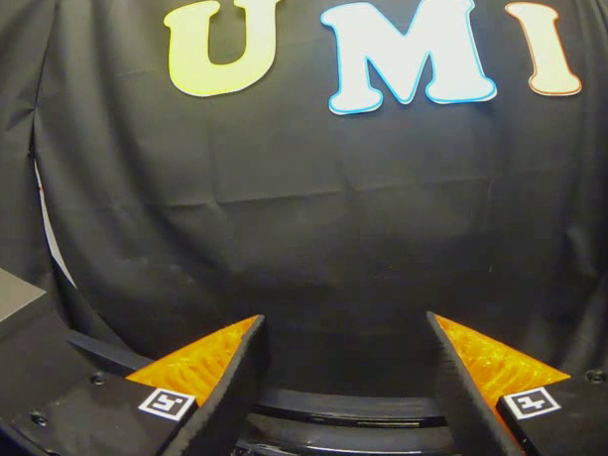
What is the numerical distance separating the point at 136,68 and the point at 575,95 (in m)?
1.117

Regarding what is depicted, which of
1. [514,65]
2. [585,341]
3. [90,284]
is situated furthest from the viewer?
[90,284]

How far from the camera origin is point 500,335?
0.697 meters

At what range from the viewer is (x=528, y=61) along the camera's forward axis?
1.706 feet

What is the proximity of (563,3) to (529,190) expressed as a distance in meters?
0.647

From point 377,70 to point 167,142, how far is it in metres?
0.512

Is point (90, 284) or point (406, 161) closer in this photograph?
point (406, 161)

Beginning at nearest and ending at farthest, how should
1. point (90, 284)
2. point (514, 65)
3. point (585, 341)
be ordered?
point (514, 65)
point (585, 341)
point (90, 284)

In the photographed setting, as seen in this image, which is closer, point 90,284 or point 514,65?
point 514,65

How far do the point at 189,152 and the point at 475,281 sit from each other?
737 millimetres

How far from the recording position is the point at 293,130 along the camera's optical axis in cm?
65.1

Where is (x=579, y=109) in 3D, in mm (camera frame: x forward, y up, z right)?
(528, 320, 666)

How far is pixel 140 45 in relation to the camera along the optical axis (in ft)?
2.088

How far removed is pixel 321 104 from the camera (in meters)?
0.627

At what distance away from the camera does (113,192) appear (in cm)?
74.6

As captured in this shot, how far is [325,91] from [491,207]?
0.459 meters

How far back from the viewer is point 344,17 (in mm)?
563

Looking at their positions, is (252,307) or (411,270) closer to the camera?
(411,270)

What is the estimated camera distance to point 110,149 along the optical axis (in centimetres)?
71.4

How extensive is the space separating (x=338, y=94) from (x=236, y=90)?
0.231 m

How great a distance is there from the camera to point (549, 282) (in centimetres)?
64.8

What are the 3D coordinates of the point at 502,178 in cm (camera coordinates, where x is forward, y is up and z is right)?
(59.9, 11.5, 42.5)

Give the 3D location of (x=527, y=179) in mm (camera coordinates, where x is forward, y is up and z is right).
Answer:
(592, 114, 493)
